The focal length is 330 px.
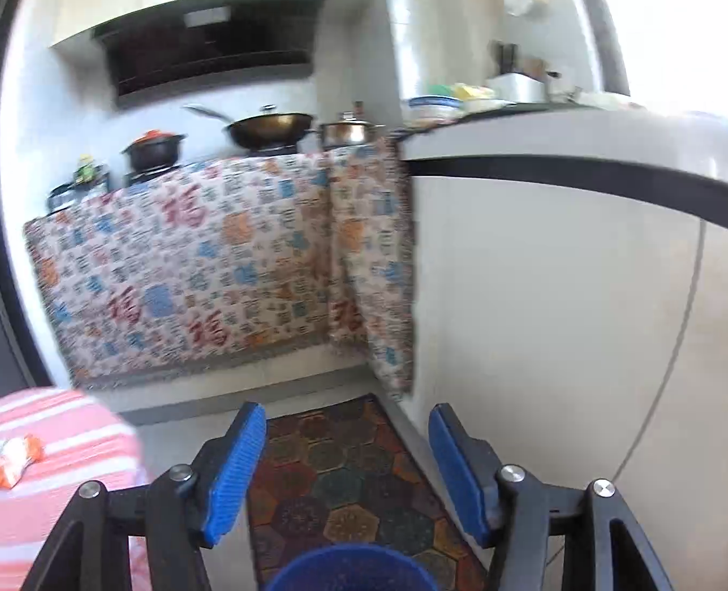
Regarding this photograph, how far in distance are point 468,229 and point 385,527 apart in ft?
2.047

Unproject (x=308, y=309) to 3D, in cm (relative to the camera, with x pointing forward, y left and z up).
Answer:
(92.4, 15.8, -3.9)

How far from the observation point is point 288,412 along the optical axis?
38.23 inches

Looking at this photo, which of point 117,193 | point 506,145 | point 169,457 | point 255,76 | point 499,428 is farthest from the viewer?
point 255,76

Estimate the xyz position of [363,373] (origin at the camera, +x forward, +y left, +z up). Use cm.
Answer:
(109.1, 0.1, -26.1)

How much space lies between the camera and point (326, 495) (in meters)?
0.682

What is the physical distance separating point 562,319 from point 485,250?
15.9 centimetres

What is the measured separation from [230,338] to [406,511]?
0.648m

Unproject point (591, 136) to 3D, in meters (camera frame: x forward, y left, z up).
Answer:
(0.235, -0.218, 0.155)

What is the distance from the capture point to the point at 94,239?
0.646m

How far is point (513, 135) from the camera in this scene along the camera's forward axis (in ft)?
1.096

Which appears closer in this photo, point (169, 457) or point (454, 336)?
point (454, 336)

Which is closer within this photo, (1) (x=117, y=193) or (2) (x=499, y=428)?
(2) (x=499, y=428)

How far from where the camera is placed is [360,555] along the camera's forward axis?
1.237 feet

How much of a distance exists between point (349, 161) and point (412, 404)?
60.3cm

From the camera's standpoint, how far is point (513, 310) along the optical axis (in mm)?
407

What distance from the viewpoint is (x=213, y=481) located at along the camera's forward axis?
67 mm

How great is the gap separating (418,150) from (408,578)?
0.697 metres

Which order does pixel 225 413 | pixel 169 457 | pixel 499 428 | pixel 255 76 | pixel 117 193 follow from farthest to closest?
pixel 255 76 > pixel 225 413 > pixel 169 457 > pixel 117 193 > pixel 499 428

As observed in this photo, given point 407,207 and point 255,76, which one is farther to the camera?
point 255,76

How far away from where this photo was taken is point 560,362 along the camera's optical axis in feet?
1.096

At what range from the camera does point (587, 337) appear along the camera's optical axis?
0.954 ft

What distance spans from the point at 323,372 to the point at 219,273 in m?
0.453
